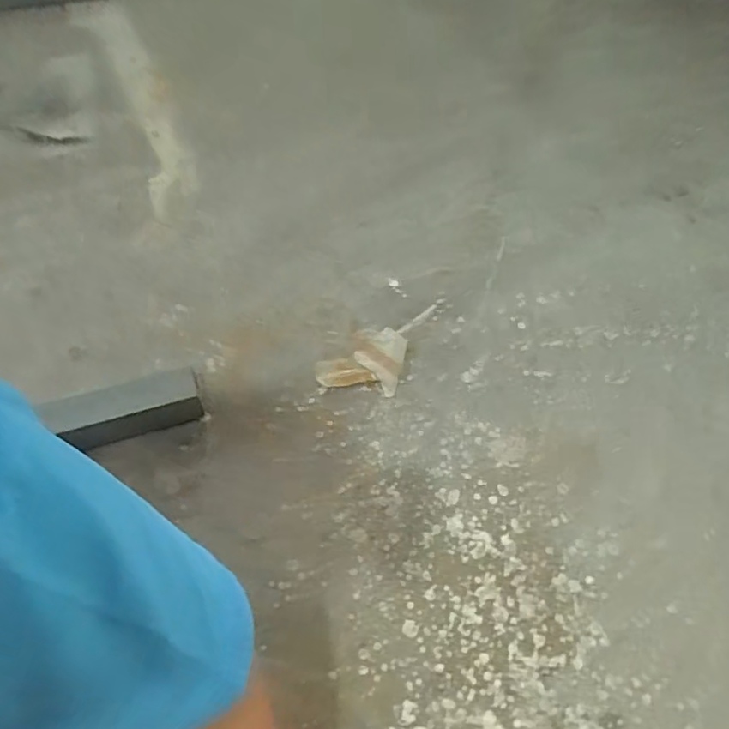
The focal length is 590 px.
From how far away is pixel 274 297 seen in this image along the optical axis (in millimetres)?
930

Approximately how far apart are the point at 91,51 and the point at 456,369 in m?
1.260

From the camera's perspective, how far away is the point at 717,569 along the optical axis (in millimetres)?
689

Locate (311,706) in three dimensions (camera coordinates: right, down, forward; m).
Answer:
(-0.053, 0.346, 0.599)

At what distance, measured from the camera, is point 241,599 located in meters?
0.325

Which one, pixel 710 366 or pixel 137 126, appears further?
pixel 137 126

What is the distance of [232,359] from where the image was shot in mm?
849

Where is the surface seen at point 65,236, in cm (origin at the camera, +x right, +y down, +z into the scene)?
(-51.4, -22.1, 101.6)

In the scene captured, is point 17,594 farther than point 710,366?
No

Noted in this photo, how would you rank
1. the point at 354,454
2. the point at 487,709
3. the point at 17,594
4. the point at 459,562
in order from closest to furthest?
the point at 17,594 < the point at 487,709 < the point at 459,562 < the point at 354,454

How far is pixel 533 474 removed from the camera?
0.747 meters

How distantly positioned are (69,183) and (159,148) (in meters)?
0.180

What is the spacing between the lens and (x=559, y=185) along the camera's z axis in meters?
1.066

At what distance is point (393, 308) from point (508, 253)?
220 millimetres

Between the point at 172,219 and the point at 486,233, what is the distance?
55.5 centimetres

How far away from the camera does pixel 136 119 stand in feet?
4.111

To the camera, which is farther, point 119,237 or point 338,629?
point 119,237

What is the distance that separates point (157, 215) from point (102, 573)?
3.082 ft

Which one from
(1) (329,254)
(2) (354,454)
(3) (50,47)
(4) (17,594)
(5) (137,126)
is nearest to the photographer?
(4) (17,594)

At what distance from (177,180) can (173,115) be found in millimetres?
243

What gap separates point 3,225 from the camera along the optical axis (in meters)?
1.041

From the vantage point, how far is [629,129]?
1286mm

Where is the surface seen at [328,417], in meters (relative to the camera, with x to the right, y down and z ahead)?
(-0.049, 0.071, 0.794)
